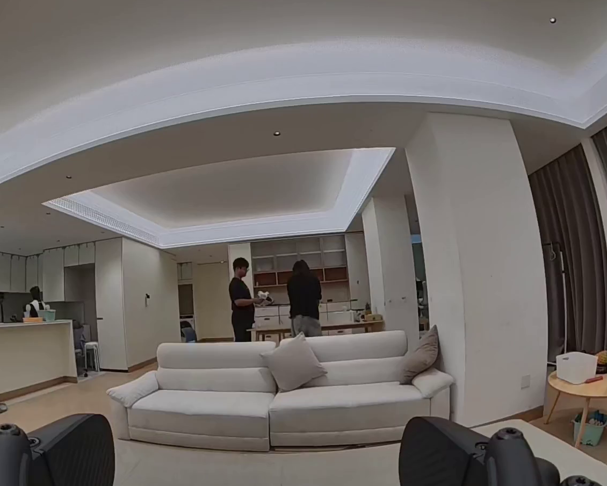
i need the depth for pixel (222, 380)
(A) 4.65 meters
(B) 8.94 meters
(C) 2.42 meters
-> (C)
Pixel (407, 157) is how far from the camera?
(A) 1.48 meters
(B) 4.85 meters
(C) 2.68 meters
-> (C)
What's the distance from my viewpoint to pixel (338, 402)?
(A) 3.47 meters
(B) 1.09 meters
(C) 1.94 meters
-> (C)
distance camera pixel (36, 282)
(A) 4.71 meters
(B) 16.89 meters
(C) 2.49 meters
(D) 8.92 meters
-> (A)
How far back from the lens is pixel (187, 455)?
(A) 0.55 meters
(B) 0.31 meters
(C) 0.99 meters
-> (C)
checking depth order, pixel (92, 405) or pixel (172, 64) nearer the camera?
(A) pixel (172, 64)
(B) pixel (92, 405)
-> (A)
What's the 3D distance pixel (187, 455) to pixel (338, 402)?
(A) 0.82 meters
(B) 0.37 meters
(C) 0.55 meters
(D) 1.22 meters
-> (D)
